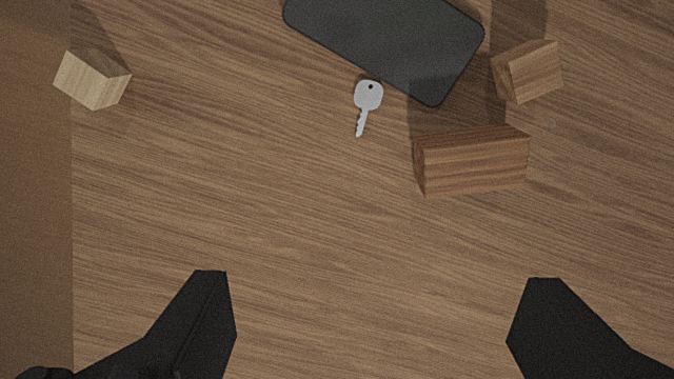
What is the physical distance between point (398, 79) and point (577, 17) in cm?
13.7

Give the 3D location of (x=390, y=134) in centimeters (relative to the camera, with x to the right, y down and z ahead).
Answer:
(4.6, -4.8, 27.6)

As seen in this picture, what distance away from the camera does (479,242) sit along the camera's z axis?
32.4 centimetres

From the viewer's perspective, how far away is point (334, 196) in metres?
0.303

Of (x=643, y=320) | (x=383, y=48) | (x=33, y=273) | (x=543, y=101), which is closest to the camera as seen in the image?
(x=383, y=48)

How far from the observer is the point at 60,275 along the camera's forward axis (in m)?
1.301

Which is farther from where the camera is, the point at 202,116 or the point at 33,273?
the point at 33,273

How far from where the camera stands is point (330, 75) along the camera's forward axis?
255 mm

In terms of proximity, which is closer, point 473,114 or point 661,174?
point 473,114

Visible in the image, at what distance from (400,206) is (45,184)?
1.360m

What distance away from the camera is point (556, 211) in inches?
12.08

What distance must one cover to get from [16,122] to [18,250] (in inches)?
21.55

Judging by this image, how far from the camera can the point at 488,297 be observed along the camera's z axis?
1.166 ft

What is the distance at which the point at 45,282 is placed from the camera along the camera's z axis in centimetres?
131.9

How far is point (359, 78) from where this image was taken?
25.6 cm

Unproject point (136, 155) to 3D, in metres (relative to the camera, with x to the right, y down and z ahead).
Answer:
(-0.181, -0.031, 0.287)

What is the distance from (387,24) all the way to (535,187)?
20.0cm
